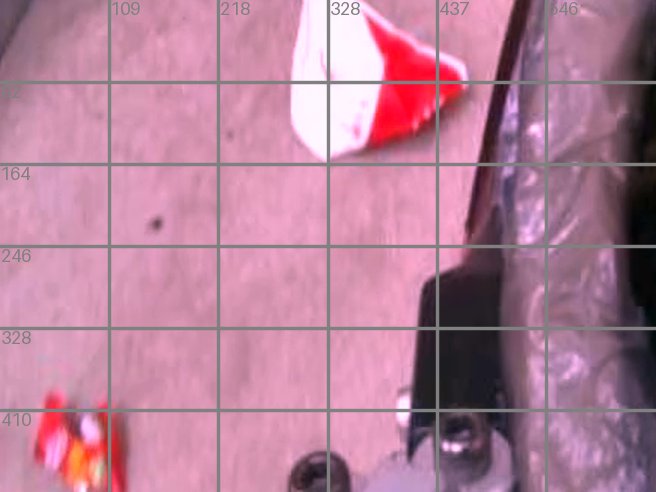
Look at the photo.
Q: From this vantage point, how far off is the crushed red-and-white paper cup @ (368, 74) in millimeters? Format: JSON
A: {"answer_mm": 614}
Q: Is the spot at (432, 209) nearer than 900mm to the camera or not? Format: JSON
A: {"answer": true}
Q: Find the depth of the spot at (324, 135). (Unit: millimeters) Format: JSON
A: {"answer_mm": 644}
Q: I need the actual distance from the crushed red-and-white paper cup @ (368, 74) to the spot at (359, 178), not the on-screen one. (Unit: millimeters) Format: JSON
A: {"answer_mm": 66}
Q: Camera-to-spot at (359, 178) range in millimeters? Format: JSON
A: {"answer_mm": 633}
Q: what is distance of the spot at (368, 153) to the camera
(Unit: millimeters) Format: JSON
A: {"answer_mm": 642}
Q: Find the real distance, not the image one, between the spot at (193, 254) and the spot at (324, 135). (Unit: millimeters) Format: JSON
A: {"answer_mm": 132}
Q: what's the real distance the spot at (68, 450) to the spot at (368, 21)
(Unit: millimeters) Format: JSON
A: {"answer_mm": 337}
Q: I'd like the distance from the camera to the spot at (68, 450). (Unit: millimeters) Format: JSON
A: {"answer_mm": 584}
